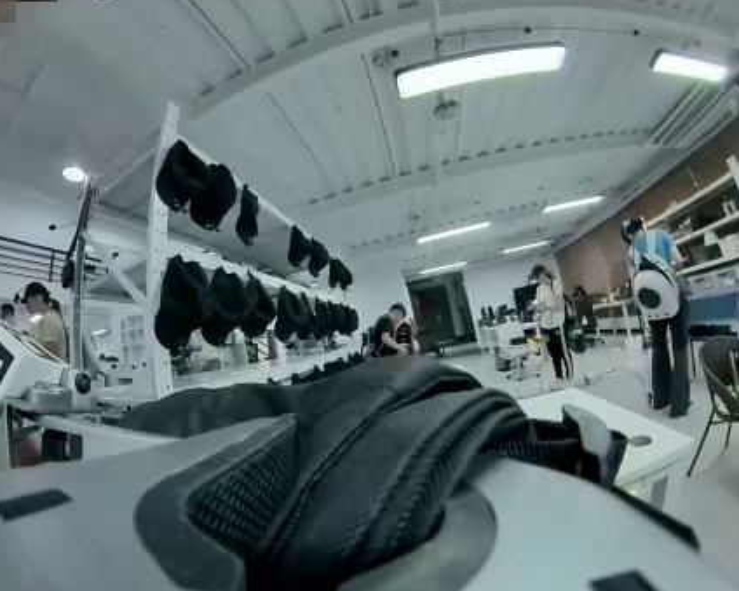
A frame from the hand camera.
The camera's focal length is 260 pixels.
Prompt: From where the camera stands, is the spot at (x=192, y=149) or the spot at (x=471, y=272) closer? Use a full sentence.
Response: Of the spot at (x=192, y=149) and the spot at (x=471, y=272), the camera is closer to the spot at (x=192, y=149).

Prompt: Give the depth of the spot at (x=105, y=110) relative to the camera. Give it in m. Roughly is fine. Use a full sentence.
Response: Relative to the camera, the spot at (x=105, y=110) sits at a depth of 1.1 metres.

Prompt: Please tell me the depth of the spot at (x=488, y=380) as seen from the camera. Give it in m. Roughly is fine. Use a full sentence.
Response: The estimated depth of the spot at (x=488, y=380) from the camera is 4.1 metres.

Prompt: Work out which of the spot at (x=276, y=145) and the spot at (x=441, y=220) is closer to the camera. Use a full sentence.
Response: When the spot at (x=276, y=145) and the spot at (x=441, y=220) are compared by distance to the camera, the closer is the spot at (x=276, y=145).

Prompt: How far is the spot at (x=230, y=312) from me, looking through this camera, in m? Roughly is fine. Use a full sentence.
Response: The depth of the spot at (x=230, y=312) is 0.7 metres.

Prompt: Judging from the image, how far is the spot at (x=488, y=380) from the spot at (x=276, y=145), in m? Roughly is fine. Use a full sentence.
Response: The 3D distance between the spot at (x=488, y=380) and the spot at (x=276, y=145) comes to 4.4 metres.

